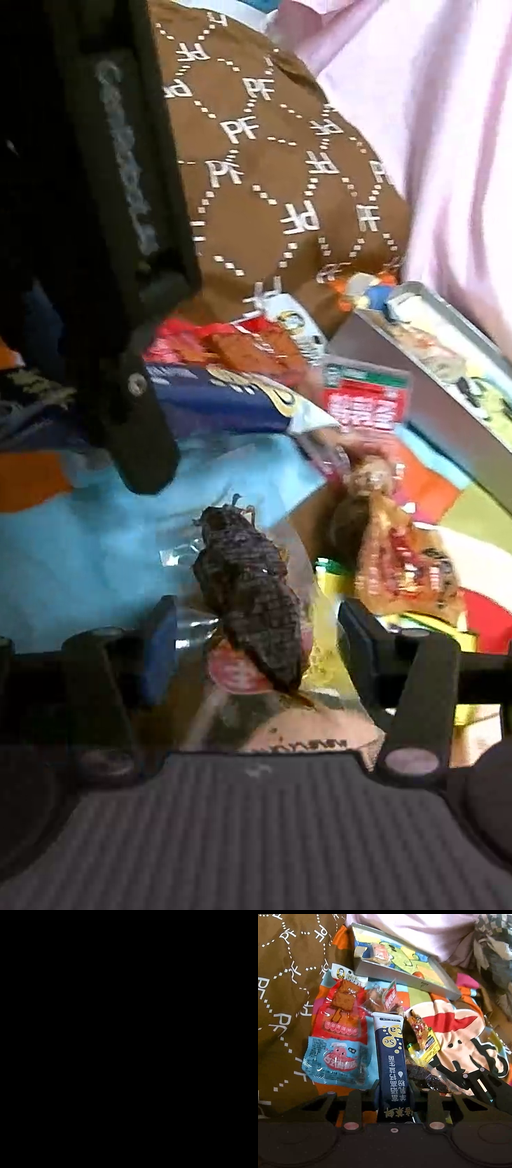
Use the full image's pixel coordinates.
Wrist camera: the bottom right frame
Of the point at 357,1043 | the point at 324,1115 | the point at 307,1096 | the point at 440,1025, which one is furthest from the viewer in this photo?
the point at 440,1025

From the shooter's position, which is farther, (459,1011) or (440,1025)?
(459,1011)

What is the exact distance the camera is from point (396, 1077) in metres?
0.140

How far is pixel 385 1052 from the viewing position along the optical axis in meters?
0.153

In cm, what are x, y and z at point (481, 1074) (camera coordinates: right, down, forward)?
(13.1, 4.5, 16.5)

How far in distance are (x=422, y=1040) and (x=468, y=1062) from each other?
13.9 centimetres

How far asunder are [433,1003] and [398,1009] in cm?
15.9

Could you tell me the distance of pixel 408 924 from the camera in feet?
1.292

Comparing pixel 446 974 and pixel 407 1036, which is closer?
pixel 407 1036

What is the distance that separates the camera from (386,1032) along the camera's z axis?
0.545 ft

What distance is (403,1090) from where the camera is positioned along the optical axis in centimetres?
13.3

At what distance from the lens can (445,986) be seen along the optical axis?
46.8cm

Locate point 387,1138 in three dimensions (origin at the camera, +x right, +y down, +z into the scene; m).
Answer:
(0.000, 0.040, 0.051)

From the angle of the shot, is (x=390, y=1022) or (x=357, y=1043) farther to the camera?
(x=357, y=1043)

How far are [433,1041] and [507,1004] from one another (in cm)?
43.7

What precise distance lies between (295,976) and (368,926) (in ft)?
1.083

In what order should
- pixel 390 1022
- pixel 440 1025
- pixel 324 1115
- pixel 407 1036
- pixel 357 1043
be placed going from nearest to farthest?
pixel 324 1115 → pixel 390 1022 → pixel 357 1043 → pixel 407 1036 → pixel 440 1025

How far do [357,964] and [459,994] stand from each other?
326 mm

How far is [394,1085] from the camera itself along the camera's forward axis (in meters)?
0.135

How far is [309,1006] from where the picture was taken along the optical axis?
0.646ft

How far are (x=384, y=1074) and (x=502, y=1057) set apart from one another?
398 millimetres

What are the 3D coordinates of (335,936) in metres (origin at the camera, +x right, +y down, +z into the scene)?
(-0.125, -0.256, 0.274)

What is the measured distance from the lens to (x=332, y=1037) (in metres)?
0.188
